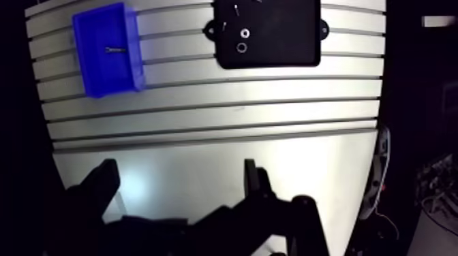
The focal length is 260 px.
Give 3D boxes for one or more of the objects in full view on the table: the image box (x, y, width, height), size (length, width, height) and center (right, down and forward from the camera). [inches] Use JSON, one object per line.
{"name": "blue plastic bin", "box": [73, 3, 72, 95], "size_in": [6.7, 4.3, 3.1], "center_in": [-8.5, -5.8, 17.0]}

